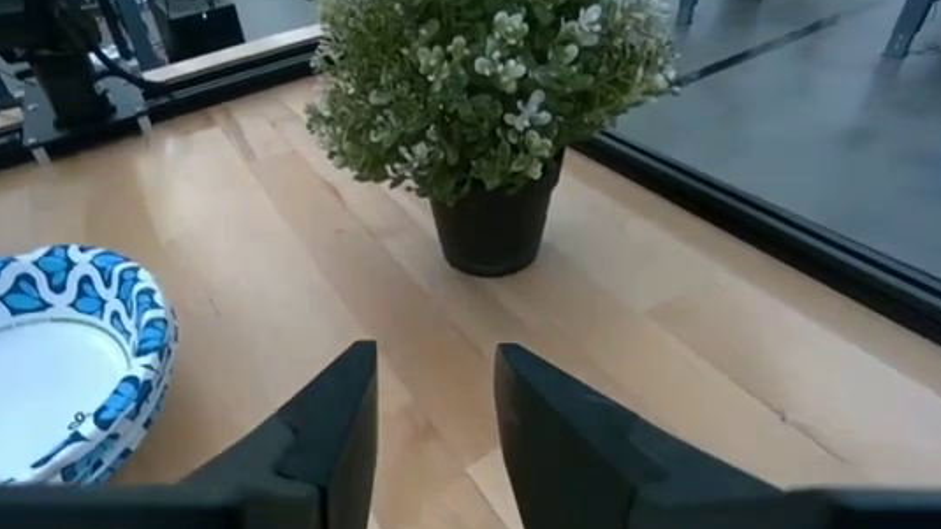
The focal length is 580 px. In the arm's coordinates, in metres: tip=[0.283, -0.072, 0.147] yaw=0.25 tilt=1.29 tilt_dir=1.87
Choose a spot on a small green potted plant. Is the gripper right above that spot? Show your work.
Small green potted plant: at (489, 58)
Spot straight below the gripper: below the picture
Error right in the picture ~ 0.030 m
Error up in the picture ~ 0.153 m
Picture right, in the arm's axes = (cos(yaw), sin(yaw)) = (cos(0.25), sin(0.25)) = (0.969, 0.247)
Picture up, in the arm's axes = (-sin(yaw), cos(yaw)) = (-0.247, 0.969)
Move = error right * picture right + error up * picture up = 0.030 * (0.969, 0.247) + 0.153 * (-0.247, 0.969) = (-0.009, 0.156) m
New position = tip + move = (0.283, -0.072) + (-0.009, 0.156) = (0.274, 0.084) m
Distance to move = sqrt((-0.009)**2 + 0.156**2) = 0.156 m
Lined up (within 0.02 m)? 0.156 >= 0.02, so no
